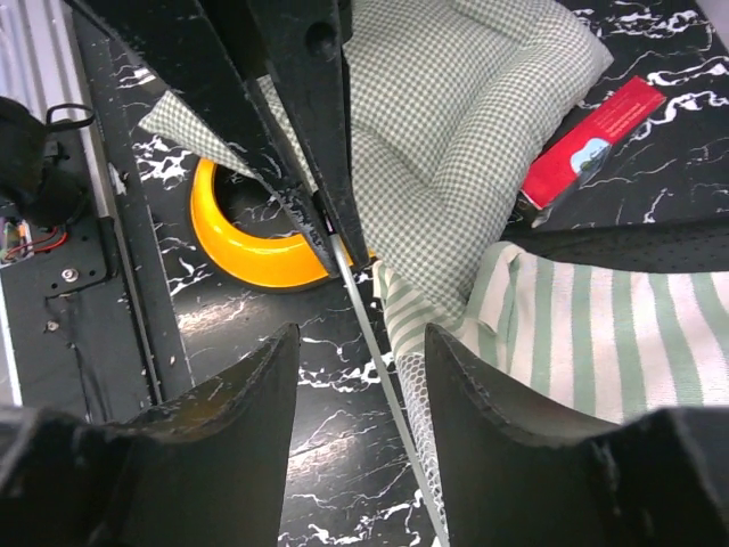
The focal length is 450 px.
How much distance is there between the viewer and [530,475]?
55 mm

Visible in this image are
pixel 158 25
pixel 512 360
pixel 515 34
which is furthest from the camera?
pixel 515 34

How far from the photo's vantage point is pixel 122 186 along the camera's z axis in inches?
19.66

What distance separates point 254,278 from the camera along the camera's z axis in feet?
1.503

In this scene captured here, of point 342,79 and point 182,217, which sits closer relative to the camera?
point 342,79

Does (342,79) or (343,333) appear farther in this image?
(343,333)

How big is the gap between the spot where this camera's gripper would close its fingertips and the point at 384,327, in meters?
0.306

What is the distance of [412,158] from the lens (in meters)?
0.409

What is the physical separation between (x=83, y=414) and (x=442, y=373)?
0.448m

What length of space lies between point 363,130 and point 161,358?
304mm

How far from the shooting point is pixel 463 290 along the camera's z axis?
380mm

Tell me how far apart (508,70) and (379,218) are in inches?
8.00

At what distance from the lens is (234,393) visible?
88 millimetres

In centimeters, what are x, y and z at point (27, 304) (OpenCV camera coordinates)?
(-35.4, 2.7, 45.7)

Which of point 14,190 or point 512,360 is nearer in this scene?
point 512,360

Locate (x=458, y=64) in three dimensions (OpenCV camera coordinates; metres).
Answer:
(0.085, -0.203, 0.420)

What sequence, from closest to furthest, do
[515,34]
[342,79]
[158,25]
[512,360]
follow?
[158,25]
[342,79]
[512,360]
[515,34]

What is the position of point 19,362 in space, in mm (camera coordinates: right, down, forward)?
(-351, 85, 443)

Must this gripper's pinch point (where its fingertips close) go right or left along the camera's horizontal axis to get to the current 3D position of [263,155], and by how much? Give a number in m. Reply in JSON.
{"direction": "left", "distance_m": 0.028}

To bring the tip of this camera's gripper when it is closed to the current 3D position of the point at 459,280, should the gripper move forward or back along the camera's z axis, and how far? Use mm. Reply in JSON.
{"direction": "forward", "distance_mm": 228}

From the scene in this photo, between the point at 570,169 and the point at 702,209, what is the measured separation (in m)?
0.171

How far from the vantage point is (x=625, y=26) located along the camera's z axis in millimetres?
539

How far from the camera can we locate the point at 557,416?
73 millimetres

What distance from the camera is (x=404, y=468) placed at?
0.423 meters

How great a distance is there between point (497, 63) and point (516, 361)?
14.17 inches

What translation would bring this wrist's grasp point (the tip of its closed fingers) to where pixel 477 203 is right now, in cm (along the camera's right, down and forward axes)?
(9.5, -8.3, 23.2)

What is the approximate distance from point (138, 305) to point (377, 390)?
265 mm
